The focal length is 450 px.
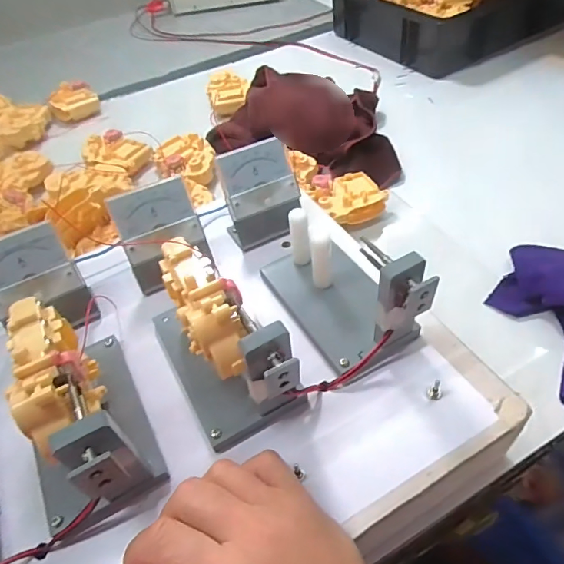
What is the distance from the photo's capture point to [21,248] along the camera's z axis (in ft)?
1.063

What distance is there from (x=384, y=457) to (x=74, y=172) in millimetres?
497

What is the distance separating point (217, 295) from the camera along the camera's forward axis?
0.264m

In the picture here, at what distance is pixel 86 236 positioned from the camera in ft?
1.628

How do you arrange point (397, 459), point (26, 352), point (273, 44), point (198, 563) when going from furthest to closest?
point (273, 44), point (397, 459), point (26, 352), point (198, 563)

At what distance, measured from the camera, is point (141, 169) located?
61.3 centimetres

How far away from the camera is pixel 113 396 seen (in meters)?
0.314

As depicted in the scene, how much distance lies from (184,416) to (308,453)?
87 millimetres

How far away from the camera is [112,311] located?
365mm

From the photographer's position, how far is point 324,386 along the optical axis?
30.9 cm

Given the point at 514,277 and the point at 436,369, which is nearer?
the point at 436,369

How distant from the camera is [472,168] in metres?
0.559

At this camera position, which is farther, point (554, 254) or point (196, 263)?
point (554, 254)

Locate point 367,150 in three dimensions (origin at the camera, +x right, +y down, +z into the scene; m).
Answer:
(0.109, -0.166, 0.575)

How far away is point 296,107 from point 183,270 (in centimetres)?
37.0

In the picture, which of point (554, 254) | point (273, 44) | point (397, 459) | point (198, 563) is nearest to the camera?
point (198, 563)

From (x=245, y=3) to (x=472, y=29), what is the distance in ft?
1.851

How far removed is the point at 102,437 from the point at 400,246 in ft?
1.211

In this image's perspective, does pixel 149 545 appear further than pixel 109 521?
No

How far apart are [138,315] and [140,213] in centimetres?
8.1

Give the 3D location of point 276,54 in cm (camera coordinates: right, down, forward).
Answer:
(-1.0, -38.9, 77.5)

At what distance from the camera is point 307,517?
0.748 feet

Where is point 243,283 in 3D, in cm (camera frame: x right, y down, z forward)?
(-3.2, 0.1, 37.8)
